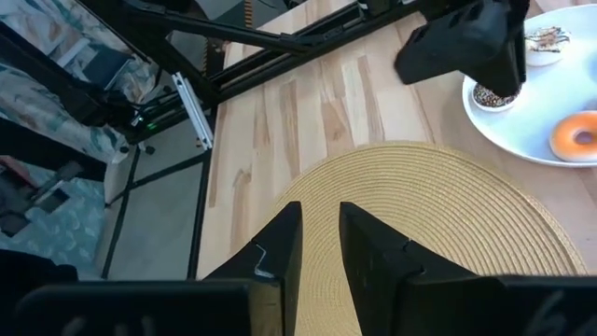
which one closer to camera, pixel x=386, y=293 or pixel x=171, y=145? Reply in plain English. Pixel x=386, y=293 is closer.
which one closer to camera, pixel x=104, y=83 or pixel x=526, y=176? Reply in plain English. Pixel x=526, y=176 is closer.
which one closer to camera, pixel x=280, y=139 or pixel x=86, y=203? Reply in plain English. Pixel x=280, y=139 is closer.
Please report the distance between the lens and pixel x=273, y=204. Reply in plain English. Roughly 44.8 centimetres.
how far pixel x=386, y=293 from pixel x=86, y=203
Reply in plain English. That's roughly 257.0 centimetres.
